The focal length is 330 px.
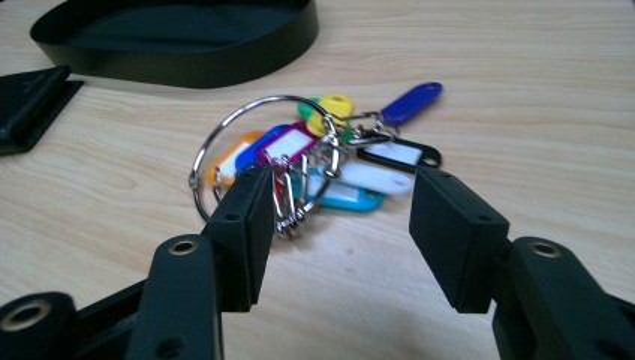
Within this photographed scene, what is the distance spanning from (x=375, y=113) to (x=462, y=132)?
0.050m

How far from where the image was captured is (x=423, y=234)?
9.5 centimetres

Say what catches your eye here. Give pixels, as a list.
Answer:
- key ring (322, 158)

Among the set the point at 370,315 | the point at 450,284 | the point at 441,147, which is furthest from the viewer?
the point at 441,147

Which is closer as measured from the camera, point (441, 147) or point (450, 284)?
point (450, 284)

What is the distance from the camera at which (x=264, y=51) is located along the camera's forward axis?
23.5cm

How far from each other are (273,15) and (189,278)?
312 millimetres

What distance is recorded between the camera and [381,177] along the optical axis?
0.522ft

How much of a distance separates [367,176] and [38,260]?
174mm

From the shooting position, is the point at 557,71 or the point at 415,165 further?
the point at 557,71

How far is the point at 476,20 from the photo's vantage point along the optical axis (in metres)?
0.258

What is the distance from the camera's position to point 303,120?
19.9 centimetres

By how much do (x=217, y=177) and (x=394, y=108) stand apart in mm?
108

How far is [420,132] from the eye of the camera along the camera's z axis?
186mm

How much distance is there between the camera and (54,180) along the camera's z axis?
20.7cm

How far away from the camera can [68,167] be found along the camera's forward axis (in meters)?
0.213

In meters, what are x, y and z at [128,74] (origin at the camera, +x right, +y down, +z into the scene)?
(-0.156, -0.087, 0.268)

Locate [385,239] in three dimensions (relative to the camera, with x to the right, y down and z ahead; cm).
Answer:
(3.1, 2.7, 14.6)
